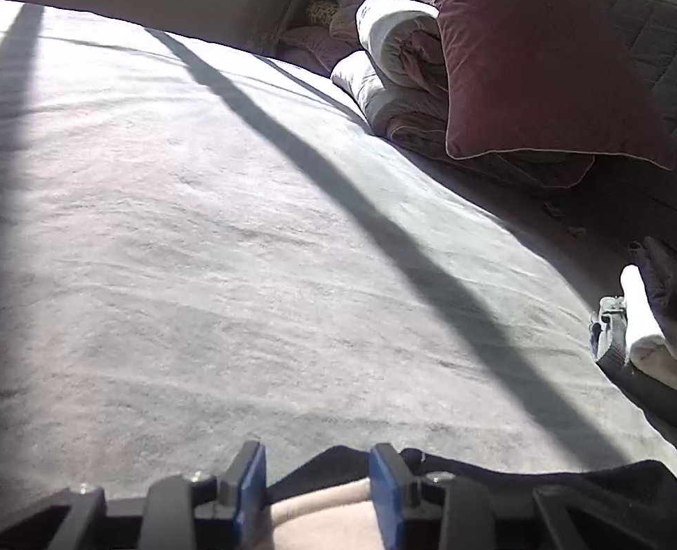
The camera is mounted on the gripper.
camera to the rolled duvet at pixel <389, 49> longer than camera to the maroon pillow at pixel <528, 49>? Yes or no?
Yes
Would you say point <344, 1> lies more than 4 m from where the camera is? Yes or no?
No
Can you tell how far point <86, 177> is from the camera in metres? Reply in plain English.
Point <86, 177> sits about 0.324 m away.
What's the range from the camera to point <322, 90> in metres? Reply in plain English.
It's about 1.198 m away.
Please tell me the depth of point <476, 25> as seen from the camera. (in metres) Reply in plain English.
Close to 0.791 m.
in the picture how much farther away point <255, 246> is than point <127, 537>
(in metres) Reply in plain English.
Roughly 0.257 m farther from the camera.
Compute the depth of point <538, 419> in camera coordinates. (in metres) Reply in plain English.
Approximately 0.300 m.
